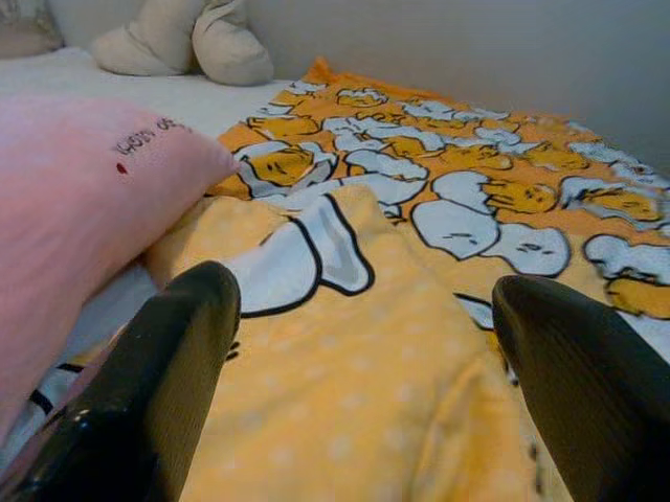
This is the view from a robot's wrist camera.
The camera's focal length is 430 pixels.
In this image, which is closer: the spot at (287,345) or the spot at (135,187)? Tell me briefly.
The spot at (287,345) is the nearer one.
Please report the distance between the lens and the spot at (276,363). Tell me briefly.
The depth is 252 mm.
In this image, is the spot at (520,210) over 1000 mm away from the camera? Return a boolean.
False
which one closer to camera, the spot at (528,233) or the spot at (177,252)? Tell me briefly.
The spot at (177,252), by the look of it.
Let me know the depth of the spot at (50,190). Tell me briefly.
Somewhere near 275 mm.
Estimate how far the spot at (520,210) lies from the spot at (177,252) in the physical scene. Tell me briefly.
Straight line: 429 mm.
